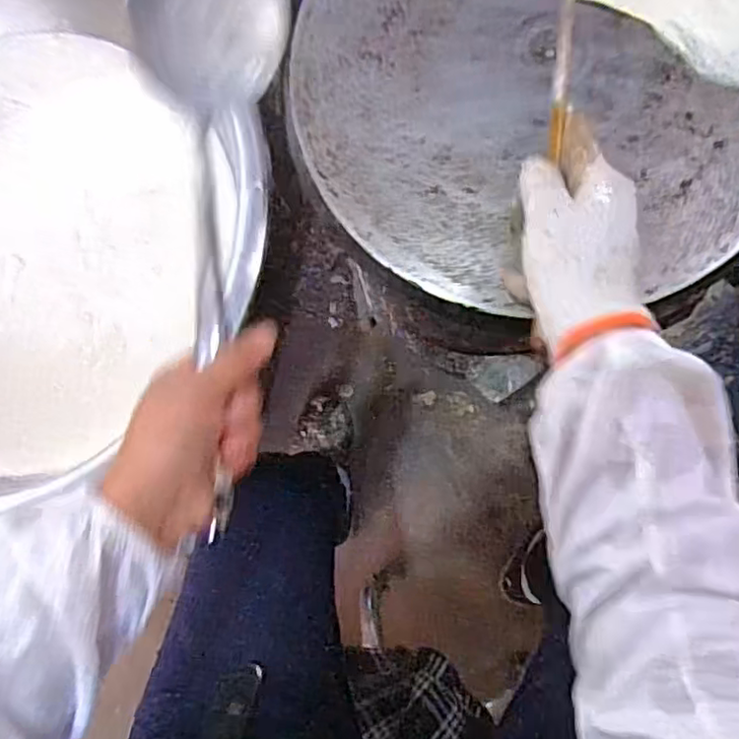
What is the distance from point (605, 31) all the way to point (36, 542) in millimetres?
514

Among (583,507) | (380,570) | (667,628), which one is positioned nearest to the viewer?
(667,628)

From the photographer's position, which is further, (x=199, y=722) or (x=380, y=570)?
(x=380, y=570)

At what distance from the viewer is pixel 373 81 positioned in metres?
0.510

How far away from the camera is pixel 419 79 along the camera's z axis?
1.660ft

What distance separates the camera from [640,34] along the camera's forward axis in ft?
1.618

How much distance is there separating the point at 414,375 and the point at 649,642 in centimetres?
88.7

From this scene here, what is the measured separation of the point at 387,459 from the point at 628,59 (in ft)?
2.578

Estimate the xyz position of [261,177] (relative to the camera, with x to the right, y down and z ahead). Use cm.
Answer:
(-10.1, -17.8, 60.0)

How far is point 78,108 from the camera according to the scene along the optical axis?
77.8 cm

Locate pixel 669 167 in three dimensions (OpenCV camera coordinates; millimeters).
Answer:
(219, -147, 479)

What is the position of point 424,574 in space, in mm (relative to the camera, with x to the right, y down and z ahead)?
(95, 360, 1108)

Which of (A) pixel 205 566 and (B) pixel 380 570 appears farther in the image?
(B) pixel 380 570

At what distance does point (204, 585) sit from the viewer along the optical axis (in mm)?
552

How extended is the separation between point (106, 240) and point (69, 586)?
54.6 cm

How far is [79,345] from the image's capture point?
72.3 cm

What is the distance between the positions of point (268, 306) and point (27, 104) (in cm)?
52.1

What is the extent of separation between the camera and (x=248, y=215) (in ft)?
1.939

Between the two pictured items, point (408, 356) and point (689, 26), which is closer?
point (689, 26)

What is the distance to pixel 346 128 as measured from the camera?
508 millimetres

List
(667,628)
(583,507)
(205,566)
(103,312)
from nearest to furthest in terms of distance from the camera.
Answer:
1. (667,628)
2. (583,507)
3. (205,566)
4. (103,312)

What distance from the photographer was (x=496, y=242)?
1.580 ft

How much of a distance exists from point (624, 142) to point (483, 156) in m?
0.103
